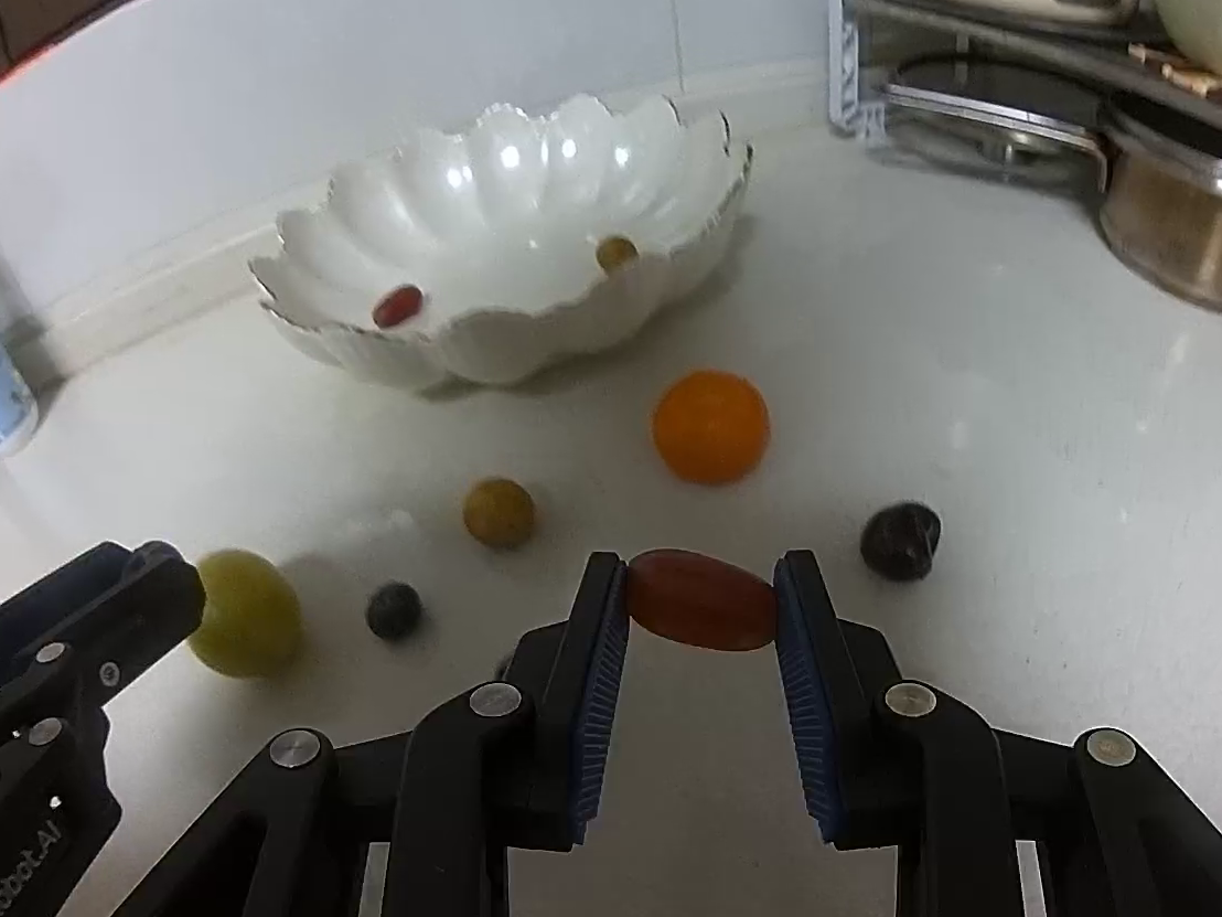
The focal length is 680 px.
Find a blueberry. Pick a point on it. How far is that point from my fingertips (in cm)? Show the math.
Where the fingertips would meet: pixel (706, 573), depth ≈ 12.9 cm
Blueberry: pixel (901, 537), depth ≈ 21.3 cm
Ahead = object depth - fingertip depth = 21.3 - 12.9 = 8.4 cm
Right of the fingertips ≈ 6.5 cm
Down from the fingertips ≈ 1.3 cm
Distance = sqrt(ahead^2 + right^2 + down^2) = sqrt(8.4^2 + 6.5^2 + 1.3^2) = 10.7 cm
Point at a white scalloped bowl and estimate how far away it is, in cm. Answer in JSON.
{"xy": [497, 214], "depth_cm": 44.6}
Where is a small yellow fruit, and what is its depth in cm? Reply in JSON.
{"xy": [252, 628], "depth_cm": 18.4}
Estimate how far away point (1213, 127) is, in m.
0.28
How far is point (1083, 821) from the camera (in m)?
0.05
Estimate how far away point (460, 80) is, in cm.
44.0
